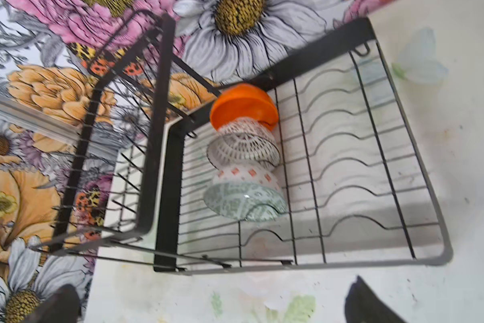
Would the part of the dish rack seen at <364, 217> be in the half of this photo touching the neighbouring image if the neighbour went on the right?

Yes

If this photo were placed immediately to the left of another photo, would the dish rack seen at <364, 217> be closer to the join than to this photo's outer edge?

Yes

